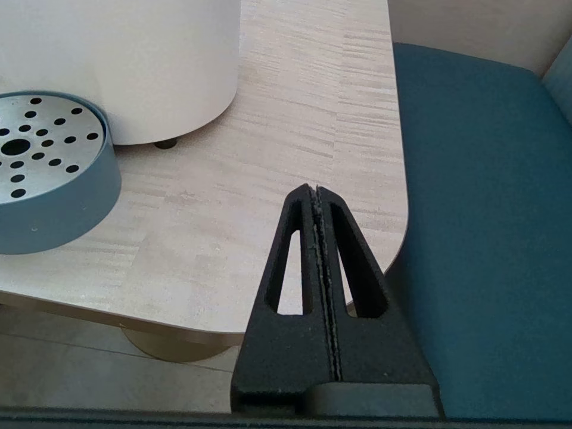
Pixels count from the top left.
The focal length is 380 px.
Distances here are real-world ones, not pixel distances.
Distance, point (392,321) to point (311,118)? Round it. Spell it out.
Thirty-three centimetres

Where along the depth axis is point (392,321), counting from the camera? Round it. Spell it out.
Eight centimetres

Give me the depth of point (569,401). Round it. Spell it out.
Fifty-two centimetres

